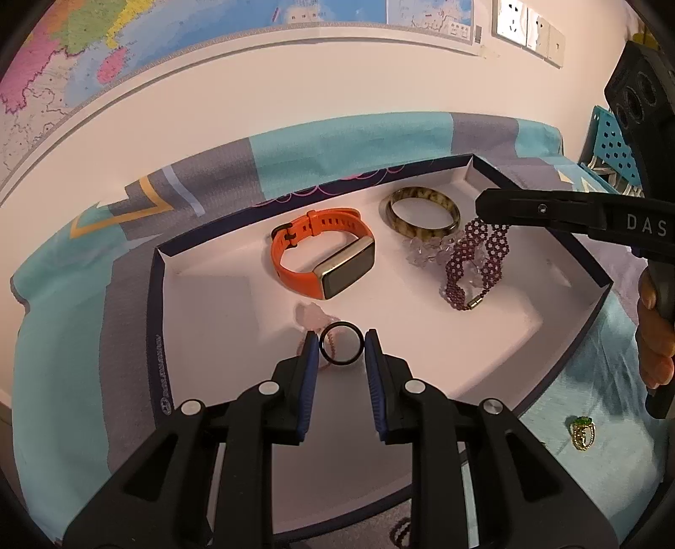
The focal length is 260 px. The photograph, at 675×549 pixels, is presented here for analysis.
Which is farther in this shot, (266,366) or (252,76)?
(252,76)

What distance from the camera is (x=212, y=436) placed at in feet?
0.203

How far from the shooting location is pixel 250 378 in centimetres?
12.4

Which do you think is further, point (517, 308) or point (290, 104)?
point (290, 104)

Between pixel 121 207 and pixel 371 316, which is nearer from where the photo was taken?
pixel 371 316

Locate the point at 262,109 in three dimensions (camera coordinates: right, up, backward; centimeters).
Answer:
(-7.6, 16.1, -21.2)

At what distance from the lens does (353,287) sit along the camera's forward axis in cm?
15.9

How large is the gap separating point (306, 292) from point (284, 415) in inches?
3.41

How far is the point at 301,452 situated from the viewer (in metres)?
0.100

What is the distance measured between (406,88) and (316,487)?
14.31 inches

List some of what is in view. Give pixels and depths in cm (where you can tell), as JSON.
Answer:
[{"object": "box tray", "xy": [485, 334], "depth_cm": 13.5}, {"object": "green stone", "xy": [583, 433]}, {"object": "purple beaded bracelet", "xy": [477, 258]}, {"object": "clear crystal bracelet", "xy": [426, 251]}, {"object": "mottled brown bangle", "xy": [424, 209]}, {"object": "black ring", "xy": [341, 360]}]

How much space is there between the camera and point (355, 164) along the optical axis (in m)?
0.270

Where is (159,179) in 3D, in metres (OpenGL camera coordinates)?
(-0.178, 0.092, -0.199)

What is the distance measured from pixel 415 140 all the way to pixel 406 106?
4.6 cm

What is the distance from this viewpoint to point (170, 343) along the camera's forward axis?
0.123 meters

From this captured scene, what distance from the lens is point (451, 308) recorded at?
0.148 metres

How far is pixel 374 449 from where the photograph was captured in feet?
0.332

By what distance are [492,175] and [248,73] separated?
0.253m
